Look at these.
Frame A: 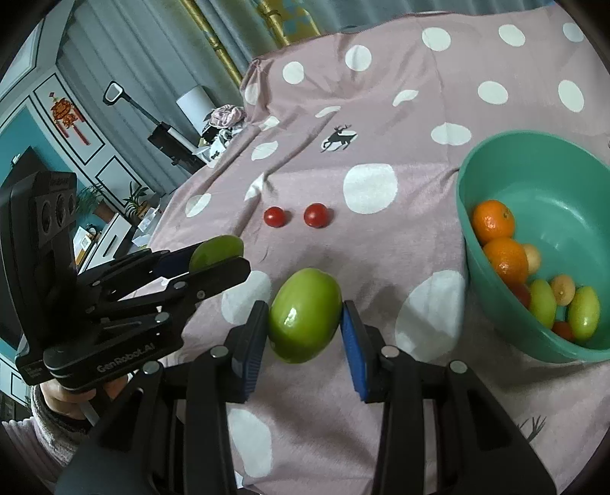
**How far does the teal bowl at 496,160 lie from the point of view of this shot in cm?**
15.0

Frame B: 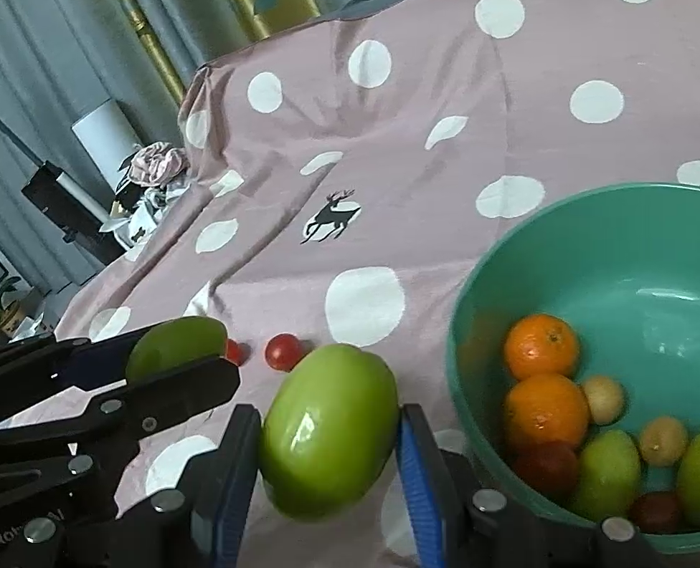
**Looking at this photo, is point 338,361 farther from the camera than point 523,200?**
Nope.

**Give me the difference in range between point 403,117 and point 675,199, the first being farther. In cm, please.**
38.9

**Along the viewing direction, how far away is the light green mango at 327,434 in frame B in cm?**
9.9

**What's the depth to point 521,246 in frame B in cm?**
23.8

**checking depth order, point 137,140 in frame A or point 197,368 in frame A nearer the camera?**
point 197,368 in frame A

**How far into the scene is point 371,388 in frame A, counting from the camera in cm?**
6.4

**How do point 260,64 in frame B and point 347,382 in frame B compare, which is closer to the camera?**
point 347,382 in frame B

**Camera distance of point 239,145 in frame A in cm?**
55.4

